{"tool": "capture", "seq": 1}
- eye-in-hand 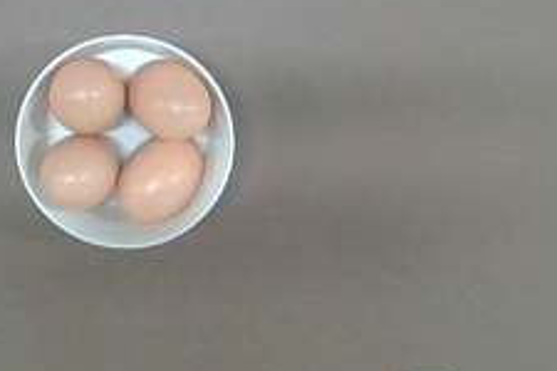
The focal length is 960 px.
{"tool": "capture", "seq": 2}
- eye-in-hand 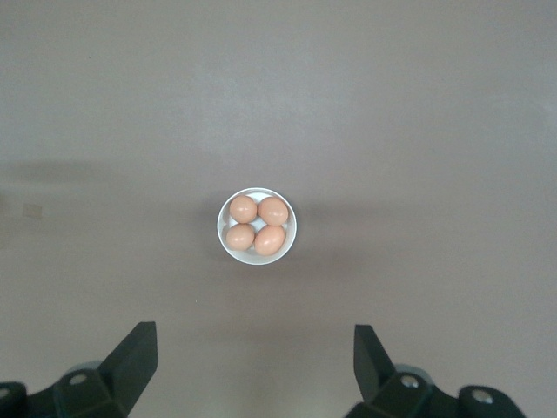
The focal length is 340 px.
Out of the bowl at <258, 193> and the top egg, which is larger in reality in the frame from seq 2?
the bowl

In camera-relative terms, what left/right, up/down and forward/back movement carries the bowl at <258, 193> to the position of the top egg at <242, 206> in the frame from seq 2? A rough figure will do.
left: 0.02 m, down: 0.02 m, back: 0.03 m

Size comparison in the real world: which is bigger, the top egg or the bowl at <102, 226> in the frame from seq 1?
the bowl

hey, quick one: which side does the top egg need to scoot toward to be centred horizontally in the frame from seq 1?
right

